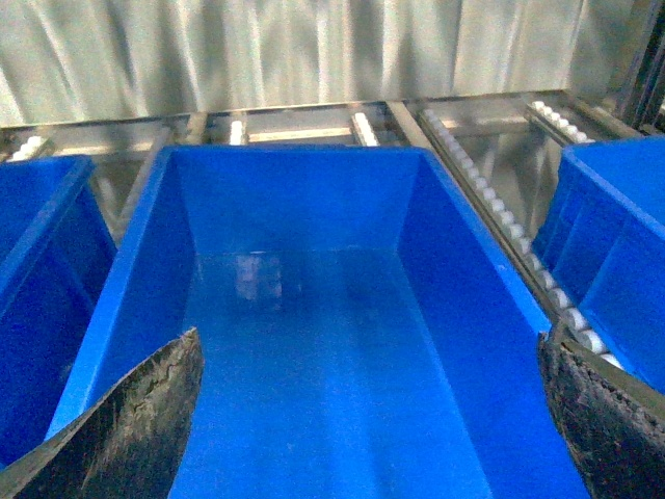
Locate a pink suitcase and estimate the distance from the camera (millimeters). No pink suitcase in view, so I can't say.
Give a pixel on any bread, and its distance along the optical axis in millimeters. I'd need a view that shows the bread, and this one doesn't.
